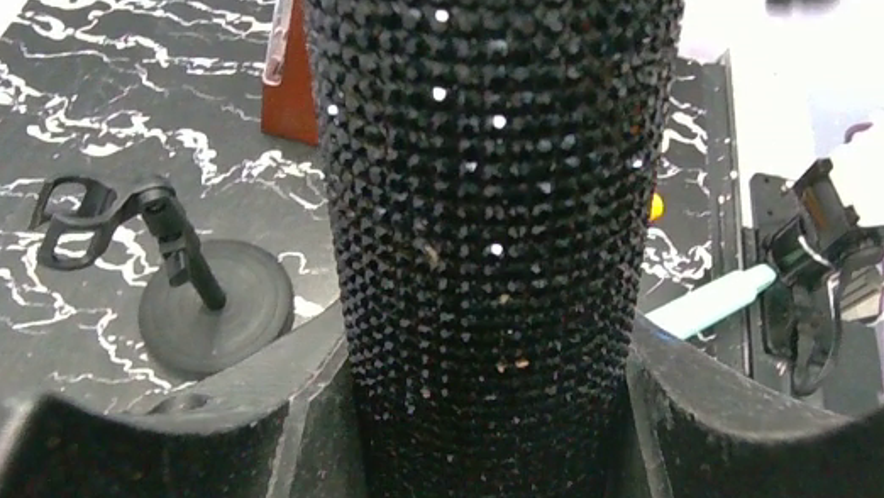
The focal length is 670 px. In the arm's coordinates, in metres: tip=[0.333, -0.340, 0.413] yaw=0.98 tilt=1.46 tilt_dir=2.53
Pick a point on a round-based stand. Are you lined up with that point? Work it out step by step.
Round-based stand: pixel (193, 341)
Spot straight below the gripper: (487, 279)
Error right in the image ≈ -0.159 m
Error up in the image ≈ 0.115 m, after correcting for the viewing angle (in raw pixels, the point is below the landing spot)
Image right, in the arm's axes = (cos(yaw), sin(yaw)) = (cos(0.98), sin(0.98)) = (0.557, 0.830)
Image up, in the arm's axes = (-sin(yaw), cos(yaw)) = (-0.830, 0.557)
Move = error right · image right + error up · image up = -0.159 · (0.557, 0.830) + 0.115 · (-0.830, 0.557) = (-0.184, -0.068) m
Goal = tip + move = (0.333, -0.340) + (-0.184, -0.068) = (0.149, -0.408) m
Length of the move = √((-0.184)² + (-0.068)²) = 0.196 m
Lined up (within 0.02 m)? 0.196 ≥ 0.02, so no
